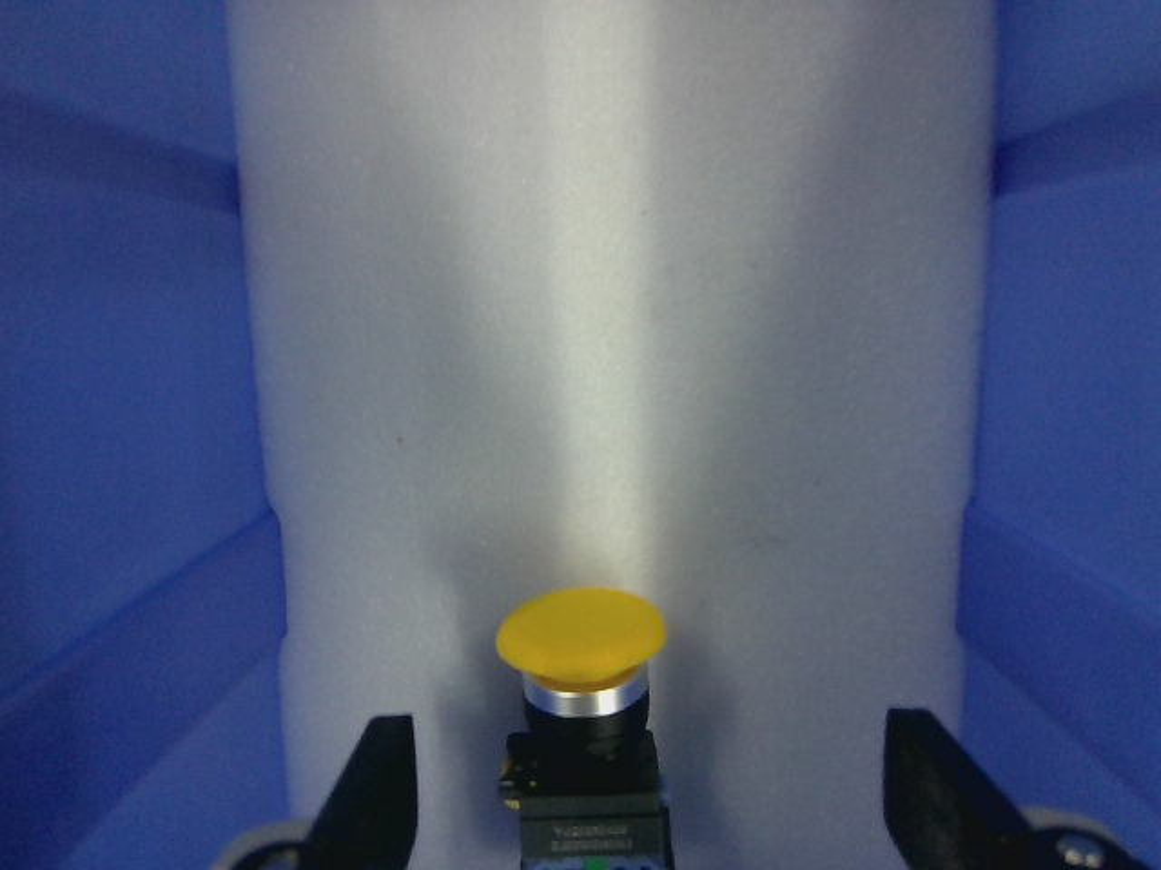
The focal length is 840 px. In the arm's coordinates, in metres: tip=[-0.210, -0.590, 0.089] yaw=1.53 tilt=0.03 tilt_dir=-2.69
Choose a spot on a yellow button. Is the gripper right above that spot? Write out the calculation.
Yellow button: pixel (577, 638)
Spot straight below the gripper: (638, 675)
Gap right in the picture ≈ -0.014 m
Gap up in the picture ≈ 0.007 m
Picture right, in the arm's axes = (cos(yaw), sin(yaw)) = (cos(1.53), sin(1.53)) = (0.041, 0.999)
Picture up, in the arm's axes = (-sin(yaw), cos(yaw)) = (-0.999, 0.041)
Move = gap right × picture right + gap up × picture up = -0.014 × (0.041, 0.999) + 0.007 × (-0.999, 0.041) = (-0.008, -0.014) m
Target = tip + move = (-0.210, -0.590) + (-0.008, -0.014) = (-0.218, -0.604) m
Length of the move = √((-0.008)² + (-0.014)²) = 0.016 m
Lined up (within 0.02 m)? 0.016 < 0.02, so yes
